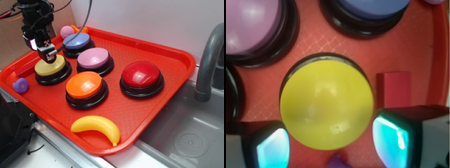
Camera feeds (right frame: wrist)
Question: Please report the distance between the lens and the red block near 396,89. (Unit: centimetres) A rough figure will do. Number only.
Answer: 11

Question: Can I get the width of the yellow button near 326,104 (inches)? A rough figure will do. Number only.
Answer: 3

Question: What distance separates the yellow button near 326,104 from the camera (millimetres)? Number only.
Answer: 82

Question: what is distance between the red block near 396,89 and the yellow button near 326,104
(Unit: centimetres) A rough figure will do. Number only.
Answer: 7

